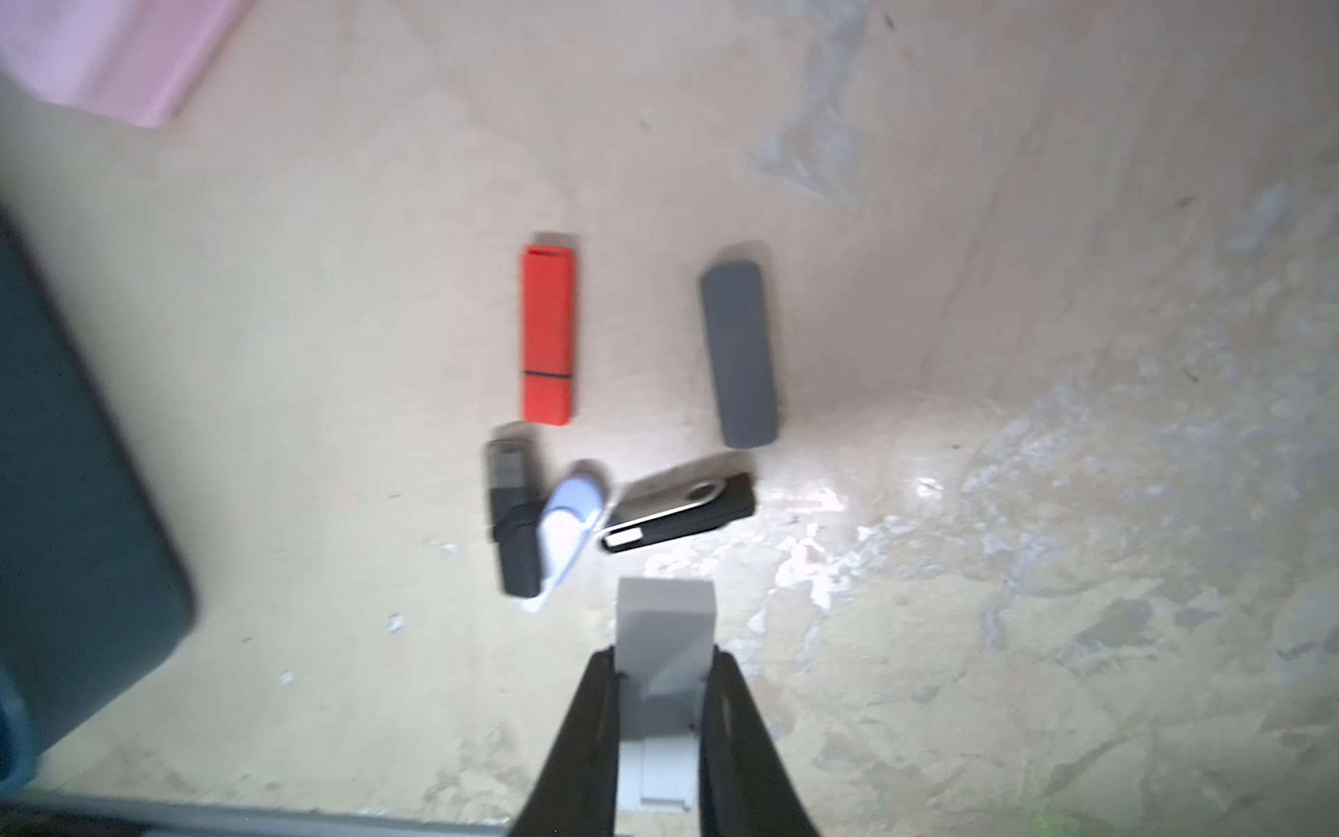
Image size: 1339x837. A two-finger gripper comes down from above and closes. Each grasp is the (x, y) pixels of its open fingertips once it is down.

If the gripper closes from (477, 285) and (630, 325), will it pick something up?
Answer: Yes

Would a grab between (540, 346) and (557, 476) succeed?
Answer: No

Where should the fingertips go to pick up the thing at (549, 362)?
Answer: [[500, 333], [604, 344]]

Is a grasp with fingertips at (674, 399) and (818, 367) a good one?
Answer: Yes

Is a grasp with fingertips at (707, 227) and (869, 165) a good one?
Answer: No

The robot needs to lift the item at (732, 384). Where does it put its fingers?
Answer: [[678, 366], [807, 345]]

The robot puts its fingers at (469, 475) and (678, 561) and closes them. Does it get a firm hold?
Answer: Yes

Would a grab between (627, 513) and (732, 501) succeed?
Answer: No

